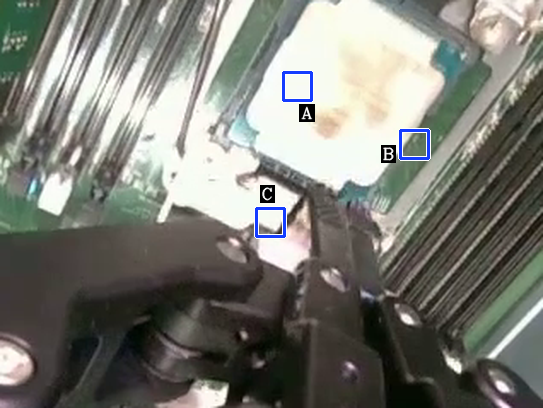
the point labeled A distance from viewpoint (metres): 0.184
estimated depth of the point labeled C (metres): 0.208
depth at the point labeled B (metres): 0.197
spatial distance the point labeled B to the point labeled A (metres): 0.039
